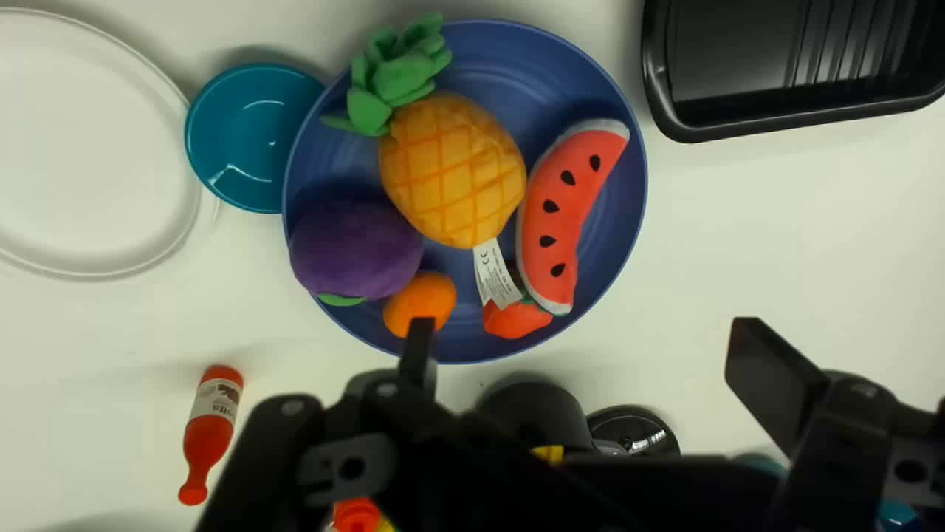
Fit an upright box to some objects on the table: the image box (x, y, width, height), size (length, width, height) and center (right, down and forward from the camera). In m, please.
blue plate: [185, 64, 139, 150], [0.095, 0.064, 0.021], [-0.141, -0.085, 0.343] m

